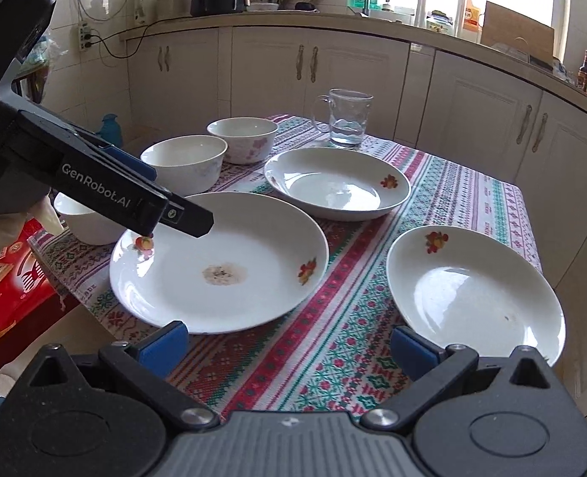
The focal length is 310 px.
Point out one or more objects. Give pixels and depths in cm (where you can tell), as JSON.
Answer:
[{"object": "red box", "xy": [2, 293]}, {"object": "stained plate", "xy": [221, 259], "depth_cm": 27.9}]

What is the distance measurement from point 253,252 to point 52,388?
24.0 cm

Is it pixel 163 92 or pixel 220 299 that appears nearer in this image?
pixel 220 299

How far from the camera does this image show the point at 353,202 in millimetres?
382

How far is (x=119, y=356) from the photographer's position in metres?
0.076

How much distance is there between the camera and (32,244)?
0.948 feet

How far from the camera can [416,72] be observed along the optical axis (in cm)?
88.9

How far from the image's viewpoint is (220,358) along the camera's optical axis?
0.657 ft

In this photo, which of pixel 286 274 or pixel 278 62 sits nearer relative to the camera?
pixel 286 274

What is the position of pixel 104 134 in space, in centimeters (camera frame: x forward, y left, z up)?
(143.0, 103.2, 58.5)

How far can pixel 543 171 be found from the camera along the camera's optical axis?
79.9 cm

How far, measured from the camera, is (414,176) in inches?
18.73

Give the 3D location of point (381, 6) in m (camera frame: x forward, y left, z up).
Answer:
(1.220, -0.443, 1.178)

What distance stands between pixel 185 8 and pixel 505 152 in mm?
1619

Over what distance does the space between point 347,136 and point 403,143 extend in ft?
1.985

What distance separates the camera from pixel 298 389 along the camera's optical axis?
186mm

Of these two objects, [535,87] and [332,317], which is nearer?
[332,317]

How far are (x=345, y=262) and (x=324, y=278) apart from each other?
0.102ft
